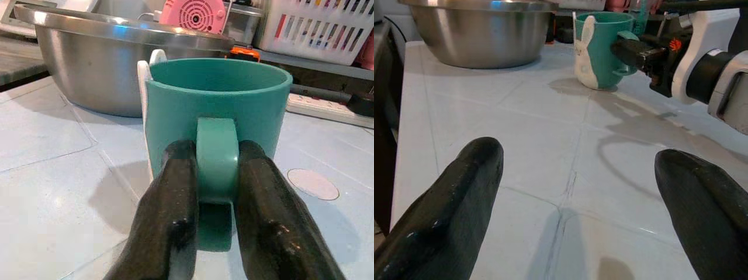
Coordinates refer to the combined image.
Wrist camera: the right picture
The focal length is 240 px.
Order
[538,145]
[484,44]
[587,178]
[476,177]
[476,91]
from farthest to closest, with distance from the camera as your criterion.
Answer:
[484,44] → [476,91] → [538,145] → [587,178] → [476,177]

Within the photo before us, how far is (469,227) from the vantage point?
6.8cm

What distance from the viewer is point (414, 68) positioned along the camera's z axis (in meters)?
0.389

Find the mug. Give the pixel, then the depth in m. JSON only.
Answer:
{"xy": [599, 49], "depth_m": 0.308}

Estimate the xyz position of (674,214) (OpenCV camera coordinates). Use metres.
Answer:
(0.039, 0.027, 0.084)

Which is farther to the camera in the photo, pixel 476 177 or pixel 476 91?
pixel 476 91

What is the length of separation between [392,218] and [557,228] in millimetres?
98

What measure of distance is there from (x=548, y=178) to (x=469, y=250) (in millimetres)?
111

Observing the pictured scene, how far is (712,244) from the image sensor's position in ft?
0.216

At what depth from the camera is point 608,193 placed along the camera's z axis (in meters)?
0.171

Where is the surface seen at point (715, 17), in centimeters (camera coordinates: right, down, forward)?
(12.1, -9.8, 19.0)

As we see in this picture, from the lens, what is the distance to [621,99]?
32.7 cm

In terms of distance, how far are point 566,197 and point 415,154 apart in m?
0.129

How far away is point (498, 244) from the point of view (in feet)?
0.427

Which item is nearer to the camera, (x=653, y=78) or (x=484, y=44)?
(x=653, y=78)

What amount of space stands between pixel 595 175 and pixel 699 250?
118 millimetres

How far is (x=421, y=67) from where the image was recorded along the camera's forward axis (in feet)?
1.293

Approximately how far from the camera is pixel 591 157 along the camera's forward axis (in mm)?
207
